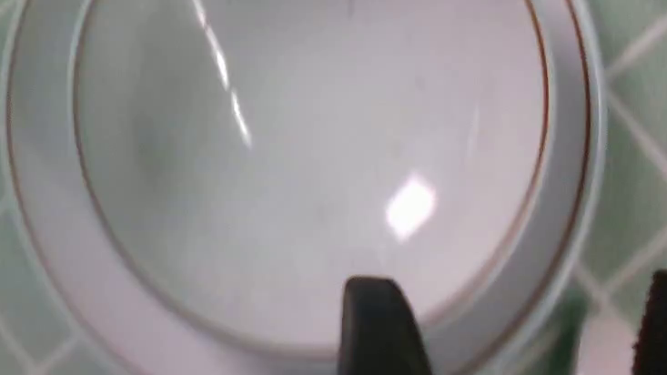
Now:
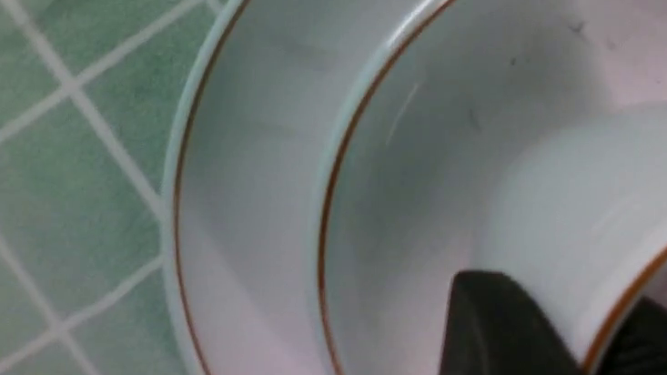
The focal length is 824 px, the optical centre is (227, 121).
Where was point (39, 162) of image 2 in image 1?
out of view
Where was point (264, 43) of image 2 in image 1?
[63, 7]
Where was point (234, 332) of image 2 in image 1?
[65, 231]
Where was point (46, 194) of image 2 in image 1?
out of view
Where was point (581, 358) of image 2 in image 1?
on the gripper
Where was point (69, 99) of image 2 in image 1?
out of view
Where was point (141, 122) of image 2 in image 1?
out of view
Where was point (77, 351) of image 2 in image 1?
out of view
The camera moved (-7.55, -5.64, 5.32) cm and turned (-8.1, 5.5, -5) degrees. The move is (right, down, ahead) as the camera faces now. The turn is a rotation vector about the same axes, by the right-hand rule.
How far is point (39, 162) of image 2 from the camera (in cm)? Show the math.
Same point in image 1: out of view, so can't triangulate
Depth ≈ 20.1 cm
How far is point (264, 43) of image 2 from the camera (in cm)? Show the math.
Same point in image 1: (63, 7)
Lens distortion: small
Corrected for the turn = (63, 7) rotated by (8.1, -5.5, 5) degrees = (-11, -138)
Parallax in x = -11 - 264 = -275 px
Pixels from centre = -11 - 227 = -238 px
Depth = (focal length * move right - pixels from centre * move ahead) / parallax = (824 * (-7.55) - (-238) * 5.32) / (-275) = (-6221.2 - (-1266.16)) / (-275) = -4955.04 / (-275) = 18.0 cm
